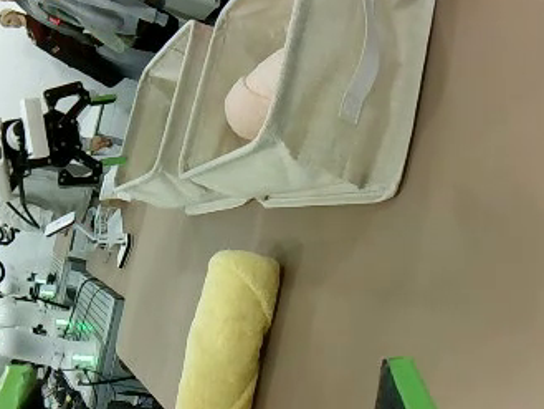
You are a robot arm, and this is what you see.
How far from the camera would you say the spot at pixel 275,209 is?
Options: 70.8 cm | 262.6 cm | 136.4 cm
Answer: 70.8 cm
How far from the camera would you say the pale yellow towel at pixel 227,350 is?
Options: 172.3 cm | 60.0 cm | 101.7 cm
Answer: 60.0 cm
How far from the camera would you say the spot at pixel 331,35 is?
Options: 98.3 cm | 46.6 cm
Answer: 46.6 cm
